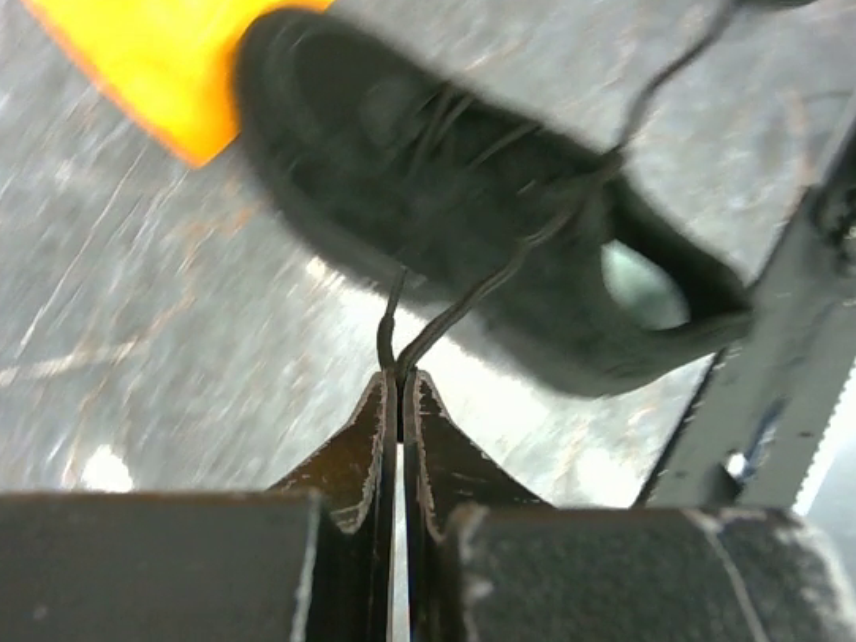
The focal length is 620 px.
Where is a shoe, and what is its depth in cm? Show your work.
Location: (388, 163)
Edge pixels: (234, 78), (717, 349)
Apparent span = sqrt((717 - 234)^2 + (349 - 78)^2) = 554 px
True span: about 25.1 cm
Depth = focal length * true span / apparent span = 620 * 25.1 / 554 = 28.1 cm
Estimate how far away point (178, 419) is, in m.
0.299
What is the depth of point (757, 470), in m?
0.429
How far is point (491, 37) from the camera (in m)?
0.374
